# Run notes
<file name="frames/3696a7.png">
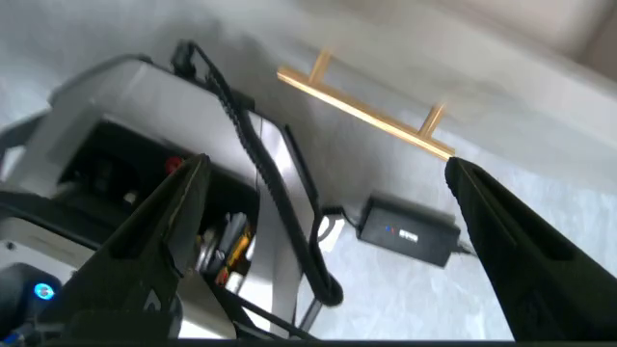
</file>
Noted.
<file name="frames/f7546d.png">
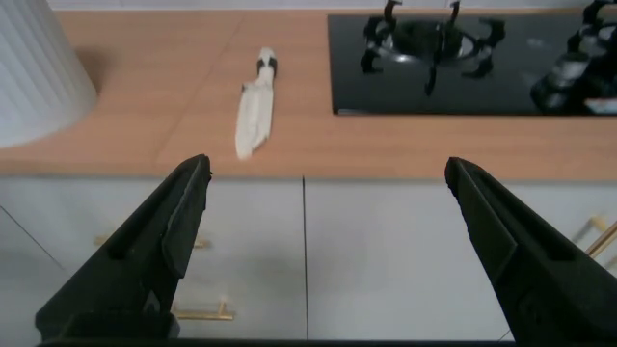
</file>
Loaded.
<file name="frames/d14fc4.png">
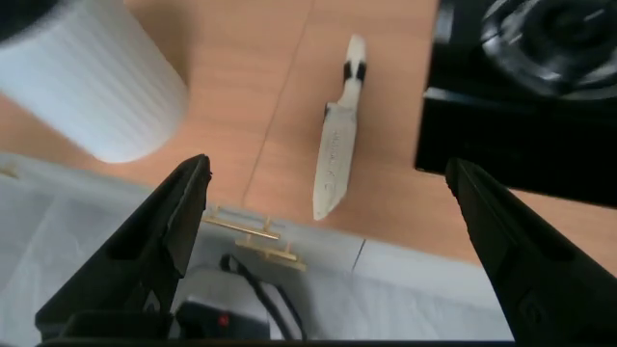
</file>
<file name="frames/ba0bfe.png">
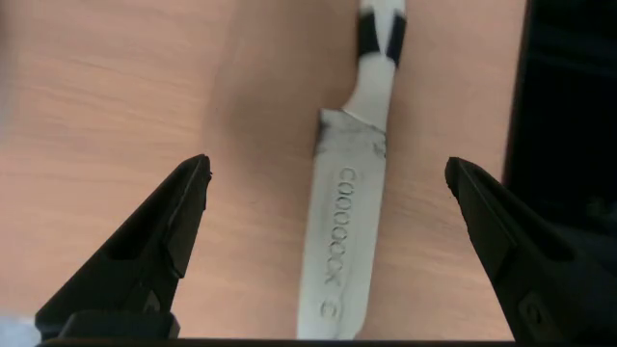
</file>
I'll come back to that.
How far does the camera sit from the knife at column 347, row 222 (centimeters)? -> about 20.0 centimeters
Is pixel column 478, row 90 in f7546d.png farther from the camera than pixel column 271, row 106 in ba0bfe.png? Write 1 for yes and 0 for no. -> 1
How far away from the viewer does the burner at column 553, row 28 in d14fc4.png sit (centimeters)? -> about 43.5 centimeters
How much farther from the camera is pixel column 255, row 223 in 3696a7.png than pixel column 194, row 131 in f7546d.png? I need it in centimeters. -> 13.9 centimeters
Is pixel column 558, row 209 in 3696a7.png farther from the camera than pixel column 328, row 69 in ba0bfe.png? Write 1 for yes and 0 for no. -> 1
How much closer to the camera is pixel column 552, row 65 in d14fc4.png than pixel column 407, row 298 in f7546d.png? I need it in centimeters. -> 19.3 centimeters
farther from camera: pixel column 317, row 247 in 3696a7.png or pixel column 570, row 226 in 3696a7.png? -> pixel column 570, row 226 in 3696a7.png
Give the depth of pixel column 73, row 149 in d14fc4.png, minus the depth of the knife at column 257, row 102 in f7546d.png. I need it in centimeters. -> 6.1 centimeters
